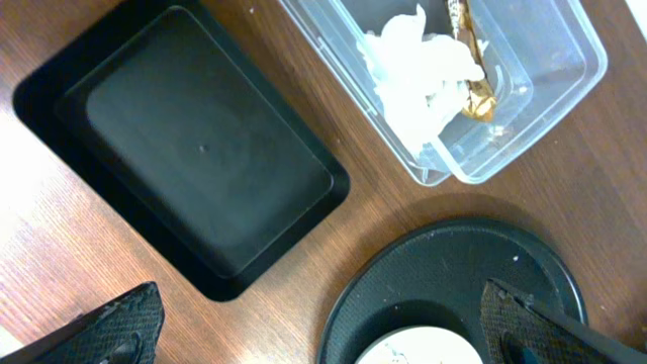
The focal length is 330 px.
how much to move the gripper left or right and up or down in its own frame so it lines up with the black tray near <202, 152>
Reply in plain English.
Move the gripper 12.8 cm left and 5.1 cm down.

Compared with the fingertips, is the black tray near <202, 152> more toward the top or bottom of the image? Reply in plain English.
The black tray near <202, 152> is closer to the top edge than the fingertips.

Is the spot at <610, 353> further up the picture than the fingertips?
No.

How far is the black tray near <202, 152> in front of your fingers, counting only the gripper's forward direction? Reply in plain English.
Roughly 25.4 cm.

